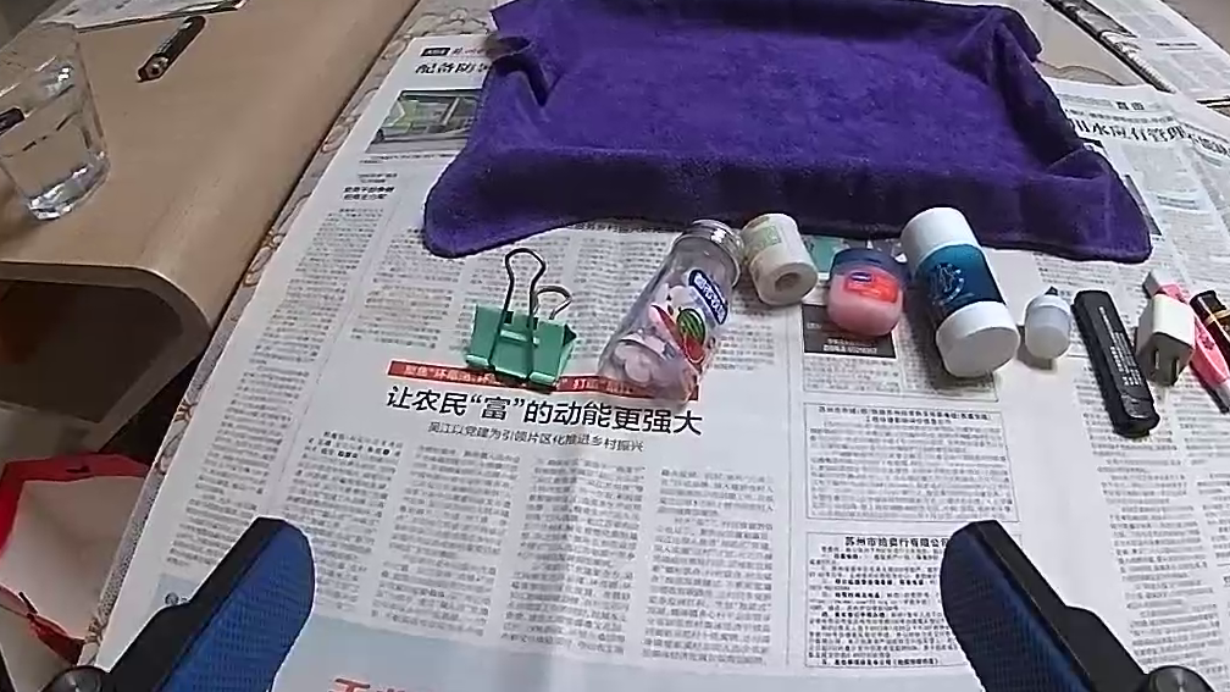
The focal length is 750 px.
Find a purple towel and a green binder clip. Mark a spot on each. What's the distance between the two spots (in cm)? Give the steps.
Purple towel: at (630, 100), depth ≈ 44.7 cm
Green binder clip: at (521, 348), depth ≈ 31.4 cm
Offset in the image plane ≈ 15.2 cm
Depth offset = 44.7 − 31.4 = 13.3 cm
Distance = √(offset in the image plane² + depth offset²) = √(15.2² + 13.3²) = 20.2 cm
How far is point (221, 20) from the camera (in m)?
0.48
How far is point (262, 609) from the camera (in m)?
0.09
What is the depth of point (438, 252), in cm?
36.5
